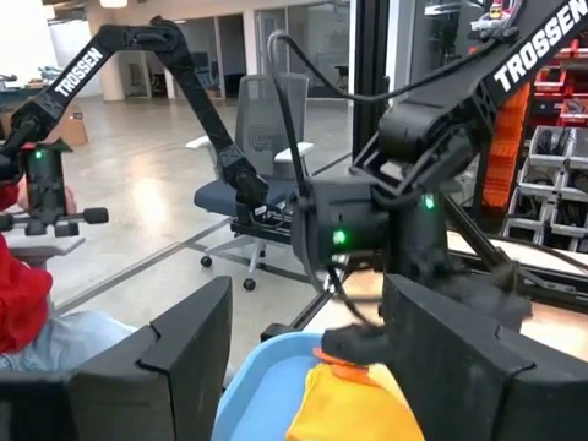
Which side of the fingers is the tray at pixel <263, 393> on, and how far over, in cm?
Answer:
Probably 1.6 cm left.
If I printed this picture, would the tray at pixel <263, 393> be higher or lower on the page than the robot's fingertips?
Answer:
In the picture, the tray at pixel <263, 393> appears lower than the robot's fingertips.
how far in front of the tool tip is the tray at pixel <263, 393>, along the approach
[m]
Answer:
Still 0.237 m.
